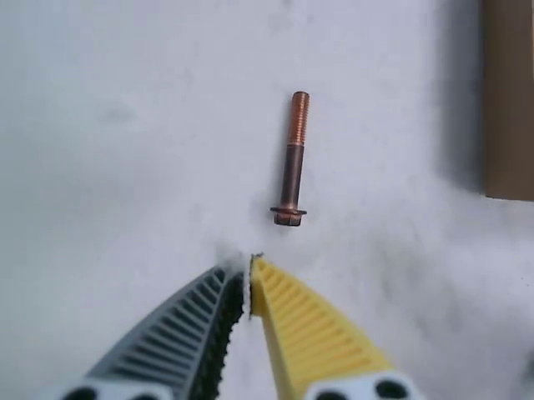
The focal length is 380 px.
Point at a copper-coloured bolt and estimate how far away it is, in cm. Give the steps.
Pixel: (292, 162)
Edges: (287, 225), (291, 99)
Span in pixels = sqrt((291 - 287)^2 + (225 - 99)^2) = 126 px
True span: about 7.3 cm
Distance = focal length * true span / span in pixels = 380 * 7.3 / 126 = 22.0 cm
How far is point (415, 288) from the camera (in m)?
0.22
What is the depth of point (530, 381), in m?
0.23
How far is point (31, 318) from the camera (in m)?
0.22
